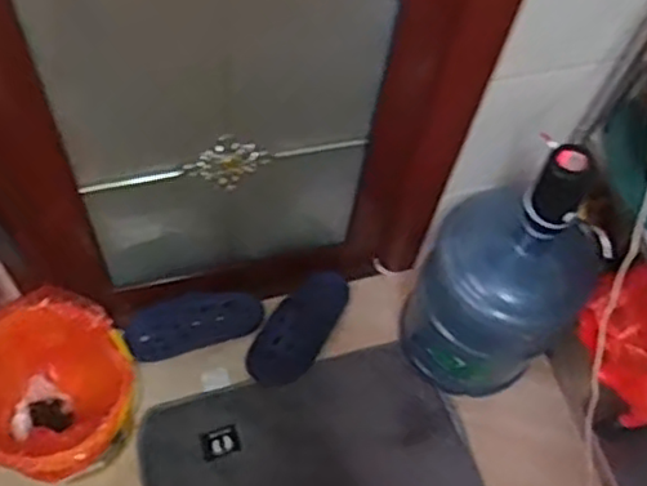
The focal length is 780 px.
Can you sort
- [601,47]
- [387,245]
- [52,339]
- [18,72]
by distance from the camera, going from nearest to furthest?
[18,72]
[601,47]
[52,339]
[387,245]

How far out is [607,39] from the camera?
44.52 inches

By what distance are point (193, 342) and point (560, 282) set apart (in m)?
0.699

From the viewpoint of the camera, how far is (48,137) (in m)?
1.094

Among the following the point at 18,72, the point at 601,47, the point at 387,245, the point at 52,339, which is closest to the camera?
the point at 18,72

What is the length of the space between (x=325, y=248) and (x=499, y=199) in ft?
1.336

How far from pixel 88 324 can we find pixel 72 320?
2.5 centimetres

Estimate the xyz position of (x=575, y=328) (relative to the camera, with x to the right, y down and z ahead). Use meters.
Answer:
(0.430, 0.146, 1.350)

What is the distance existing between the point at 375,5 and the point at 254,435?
806mm

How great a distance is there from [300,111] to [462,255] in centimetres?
33.9

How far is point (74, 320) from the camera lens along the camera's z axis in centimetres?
126.7

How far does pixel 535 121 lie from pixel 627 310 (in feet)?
1.136

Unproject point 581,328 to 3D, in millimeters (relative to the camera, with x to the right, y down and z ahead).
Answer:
(439, 145, 1346)

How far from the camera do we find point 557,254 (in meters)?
1.279

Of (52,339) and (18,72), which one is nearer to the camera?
(18,72)

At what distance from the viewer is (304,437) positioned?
1.461 meters

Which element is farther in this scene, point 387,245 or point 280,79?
point 387,245

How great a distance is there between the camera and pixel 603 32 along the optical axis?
112.1cm

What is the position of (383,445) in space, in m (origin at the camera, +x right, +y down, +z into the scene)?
(0.113, 0.381, 1.469)

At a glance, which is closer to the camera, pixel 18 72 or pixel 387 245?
pixel 18 72

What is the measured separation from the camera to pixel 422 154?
1.399 meters

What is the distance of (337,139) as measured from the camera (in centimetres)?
122.5

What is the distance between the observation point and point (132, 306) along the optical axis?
148.6 centimetres
